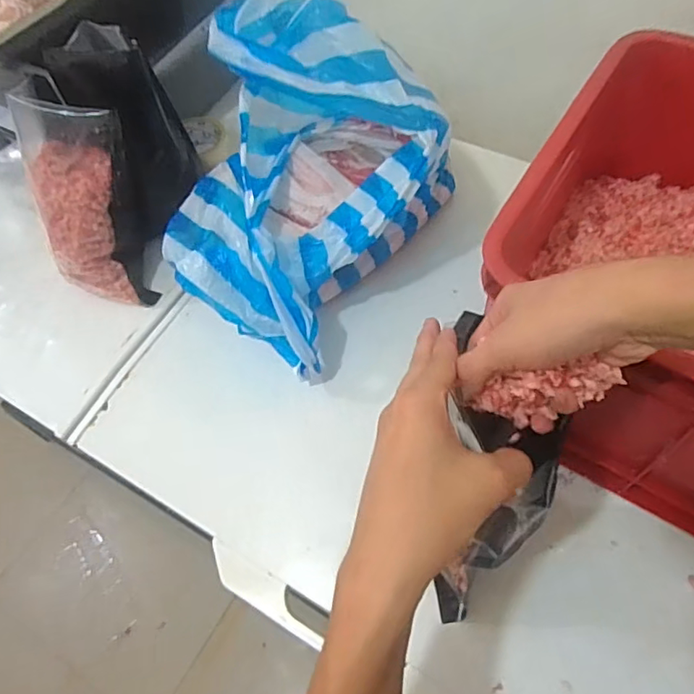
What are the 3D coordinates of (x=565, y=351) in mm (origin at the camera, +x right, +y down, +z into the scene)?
(121, 2, 308)

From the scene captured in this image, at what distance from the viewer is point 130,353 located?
0.708 m

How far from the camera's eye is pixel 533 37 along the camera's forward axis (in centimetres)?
81.7

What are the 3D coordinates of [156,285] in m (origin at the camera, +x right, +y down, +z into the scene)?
(-0.258, -0.084, 0.760)

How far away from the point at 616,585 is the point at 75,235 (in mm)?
693

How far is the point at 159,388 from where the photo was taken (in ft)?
2.253

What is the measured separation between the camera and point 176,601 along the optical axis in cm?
154.8

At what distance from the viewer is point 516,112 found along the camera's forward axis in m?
0.879

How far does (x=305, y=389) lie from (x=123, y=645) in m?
1.281

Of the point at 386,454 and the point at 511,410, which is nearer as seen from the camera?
the point at 386,454

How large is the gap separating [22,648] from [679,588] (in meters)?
1.705

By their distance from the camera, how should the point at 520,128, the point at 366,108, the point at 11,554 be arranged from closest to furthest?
the point at 366,108, the point at 520,128, the point at 11,554

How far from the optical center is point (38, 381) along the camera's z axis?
2.375ft

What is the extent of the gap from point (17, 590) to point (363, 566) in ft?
5.635

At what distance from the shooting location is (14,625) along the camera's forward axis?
1.600 m

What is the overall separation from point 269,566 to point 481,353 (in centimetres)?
37.0

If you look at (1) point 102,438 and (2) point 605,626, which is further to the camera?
(1) point 102,438

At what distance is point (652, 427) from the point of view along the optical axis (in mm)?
459

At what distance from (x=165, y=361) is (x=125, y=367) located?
5.0 cm

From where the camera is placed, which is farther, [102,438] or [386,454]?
[102,438]

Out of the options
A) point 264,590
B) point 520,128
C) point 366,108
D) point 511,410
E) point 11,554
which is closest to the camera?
point 511,410

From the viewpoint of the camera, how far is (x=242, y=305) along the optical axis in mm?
607

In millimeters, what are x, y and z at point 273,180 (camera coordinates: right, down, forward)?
(-86, -195, 644)
